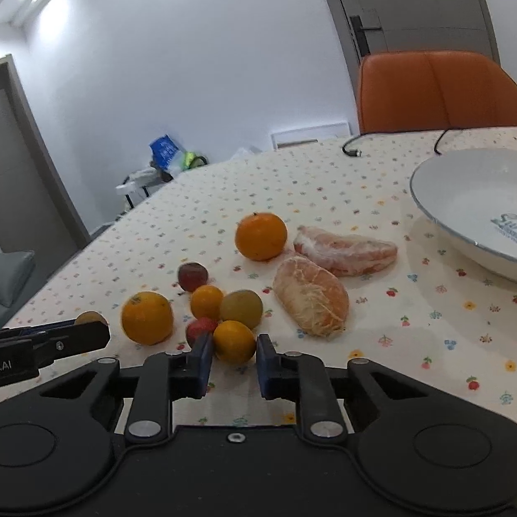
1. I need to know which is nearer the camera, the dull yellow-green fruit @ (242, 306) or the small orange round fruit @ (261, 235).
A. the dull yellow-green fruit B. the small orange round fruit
A.
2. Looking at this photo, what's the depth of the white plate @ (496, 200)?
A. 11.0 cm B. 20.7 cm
B.
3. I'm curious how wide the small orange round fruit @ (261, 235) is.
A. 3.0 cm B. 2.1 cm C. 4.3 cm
C.
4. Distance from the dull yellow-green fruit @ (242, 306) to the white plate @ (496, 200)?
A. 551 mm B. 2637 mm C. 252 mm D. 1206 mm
C.
